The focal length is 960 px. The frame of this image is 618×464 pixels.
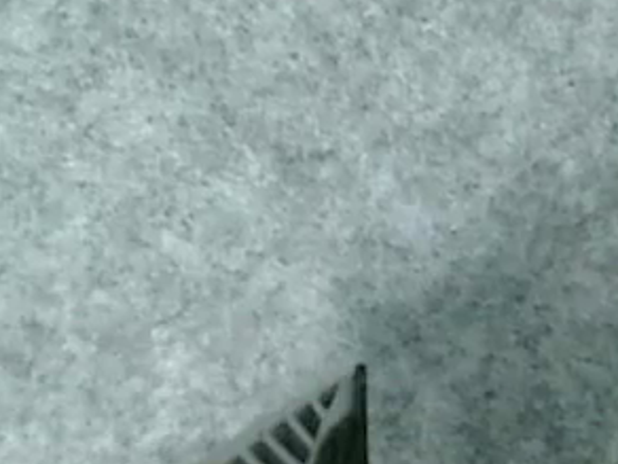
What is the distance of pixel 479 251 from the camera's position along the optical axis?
0.433ft

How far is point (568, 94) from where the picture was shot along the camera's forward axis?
0.420 ft

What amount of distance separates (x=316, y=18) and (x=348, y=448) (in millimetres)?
56

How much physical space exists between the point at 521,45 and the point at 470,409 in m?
0.051

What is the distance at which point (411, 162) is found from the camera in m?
0.130

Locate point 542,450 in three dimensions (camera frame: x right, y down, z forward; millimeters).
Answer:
(33, 31, 136)

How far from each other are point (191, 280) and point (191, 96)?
25 mm

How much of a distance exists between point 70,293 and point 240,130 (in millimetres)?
32

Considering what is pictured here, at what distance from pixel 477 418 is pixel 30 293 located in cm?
6.4

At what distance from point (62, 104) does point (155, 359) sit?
0.036m

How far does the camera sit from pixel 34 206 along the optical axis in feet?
0.437

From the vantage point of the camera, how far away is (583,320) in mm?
133

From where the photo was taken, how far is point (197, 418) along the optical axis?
0.137 meters

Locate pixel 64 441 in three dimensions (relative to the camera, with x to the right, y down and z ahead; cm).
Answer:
(-3.3, 2.9, 13.8)

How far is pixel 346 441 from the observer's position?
4.48 inches

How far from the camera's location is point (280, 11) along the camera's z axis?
128 mm

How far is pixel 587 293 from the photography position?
0.132 m

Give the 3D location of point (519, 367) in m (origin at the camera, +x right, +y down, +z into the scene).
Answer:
(0.030, 0.019, 0.134)
